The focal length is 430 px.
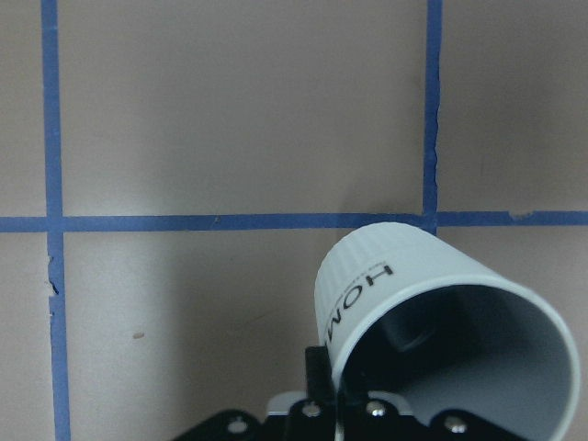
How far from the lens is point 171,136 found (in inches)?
10.58

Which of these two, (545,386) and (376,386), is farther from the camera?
(376,386)

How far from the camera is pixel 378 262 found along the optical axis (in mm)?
163

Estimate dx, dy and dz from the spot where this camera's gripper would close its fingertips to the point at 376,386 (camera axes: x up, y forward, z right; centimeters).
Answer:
(-2.2, 4.5, 2.6)

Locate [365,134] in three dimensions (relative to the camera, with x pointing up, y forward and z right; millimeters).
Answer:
(57, 275, 44)

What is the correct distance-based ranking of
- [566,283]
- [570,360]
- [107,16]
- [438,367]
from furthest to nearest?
[566,283] > [107,16] > [438,367] > [570,360]

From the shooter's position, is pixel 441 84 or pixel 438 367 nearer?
pixel 438 367

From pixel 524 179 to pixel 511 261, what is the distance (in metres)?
0.055

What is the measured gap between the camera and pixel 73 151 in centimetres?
26.6

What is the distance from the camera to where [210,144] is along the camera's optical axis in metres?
0.270

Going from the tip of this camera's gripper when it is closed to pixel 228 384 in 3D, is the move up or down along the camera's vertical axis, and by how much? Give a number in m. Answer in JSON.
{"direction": "down", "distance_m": 0.050}

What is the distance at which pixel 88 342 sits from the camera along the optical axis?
0.902 feet

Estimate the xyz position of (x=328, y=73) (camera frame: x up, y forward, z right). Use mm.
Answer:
(95, 271, 20)

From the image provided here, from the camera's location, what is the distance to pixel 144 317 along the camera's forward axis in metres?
0.276

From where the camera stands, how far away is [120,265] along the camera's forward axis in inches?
10.73

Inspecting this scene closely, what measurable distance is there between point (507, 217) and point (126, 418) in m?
0.285

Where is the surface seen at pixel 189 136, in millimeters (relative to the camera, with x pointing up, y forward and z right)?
(54, 269, -67)

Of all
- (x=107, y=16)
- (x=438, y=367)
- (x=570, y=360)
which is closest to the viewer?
(x=570, y=360)

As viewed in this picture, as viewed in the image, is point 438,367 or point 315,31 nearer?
point 438,367

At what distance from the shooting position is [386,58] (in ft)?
0.894

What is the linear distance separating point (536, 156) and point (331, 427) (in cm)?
25.0

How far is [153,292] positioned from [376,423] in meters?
0.202

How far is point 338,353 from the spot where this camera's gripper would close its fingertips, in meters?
0.025

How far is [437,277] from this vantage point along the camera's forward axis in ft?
0.444

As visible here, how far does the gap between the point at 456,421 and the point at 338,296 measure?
0.067m

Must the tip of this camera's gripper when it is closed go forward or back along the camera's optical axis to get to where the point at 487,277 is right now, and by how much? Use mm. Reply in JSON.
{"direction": "back", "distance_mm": 24}

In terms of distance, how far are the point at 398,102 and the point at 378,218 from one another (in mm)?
76
